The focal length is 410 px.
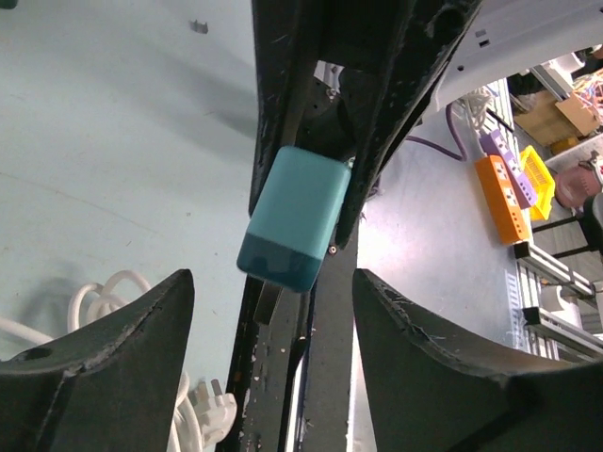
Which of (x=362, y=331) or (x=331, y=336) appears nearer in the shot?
(x=362, y=331)

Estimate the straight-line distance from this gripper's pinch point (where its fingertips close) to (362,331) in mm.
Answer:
39

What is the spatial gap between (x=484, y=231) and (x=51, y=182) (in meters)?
0.65

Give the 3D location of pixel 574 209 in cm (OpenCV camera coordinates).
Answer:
(219.4, -13.1, 336.3)

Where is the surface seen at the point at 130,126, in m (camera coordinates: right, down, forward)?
(-0.157, -0.091, 0.362)

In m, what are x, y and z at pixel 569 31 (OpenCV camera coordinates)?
(0.220, -0.160, 0.342)

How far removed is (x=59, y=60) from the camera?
33.8 centimetres

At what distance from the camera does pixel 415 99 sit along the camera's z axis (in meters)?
0.12

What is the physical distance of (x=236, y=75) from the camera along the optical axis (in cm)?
46.4

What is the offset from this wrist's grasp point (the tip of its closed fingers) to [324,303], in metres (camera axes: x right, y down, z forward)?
(0.035, 0.065, 0.284)

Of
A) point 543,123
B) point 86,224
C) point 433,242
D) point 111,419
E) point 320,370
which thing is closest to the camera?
point 111,419

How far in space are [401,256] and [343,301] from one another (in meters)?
0.14

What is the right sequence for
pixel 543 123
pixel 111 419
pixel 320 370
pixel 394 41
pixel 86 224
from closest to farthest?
pixel 111 419 < pixel 394 41 < pixel 86 224 < pixel 320 370 < pixel 543 123

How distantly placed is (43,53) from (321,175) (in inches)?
12.96

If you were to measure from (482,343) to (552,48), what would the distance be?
0.36 metres

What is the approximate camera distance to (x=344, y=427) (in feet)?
1.31

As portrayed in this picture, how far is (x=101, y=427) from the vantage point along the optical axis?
2.67 inches

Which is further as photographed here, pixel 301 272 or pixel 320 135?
pixel 320 135

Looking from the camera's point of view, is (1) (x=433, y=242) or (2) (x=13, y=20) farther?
(1) (x=433, y=242)

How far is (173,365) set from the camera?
0.12 meters

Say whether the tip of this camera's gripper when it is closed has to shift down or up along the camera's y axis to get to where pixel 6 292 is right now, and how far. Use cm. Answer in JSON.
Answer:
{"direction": "down", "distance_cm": 2.8}

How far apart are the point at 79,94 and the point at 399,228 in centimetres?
41.1

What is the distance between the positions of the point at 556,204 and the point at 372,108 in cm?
380.6

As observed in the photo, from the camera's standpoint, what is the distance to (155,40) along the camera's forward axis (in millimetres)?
409

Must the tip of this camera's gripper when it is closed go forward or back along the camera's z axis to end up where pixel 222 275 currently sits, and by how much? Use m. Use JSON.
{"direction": "forward", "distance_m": 0.225}

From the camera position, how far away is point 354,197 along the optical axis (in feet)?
0.45

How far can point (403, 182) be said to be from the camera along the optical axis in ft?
1.98
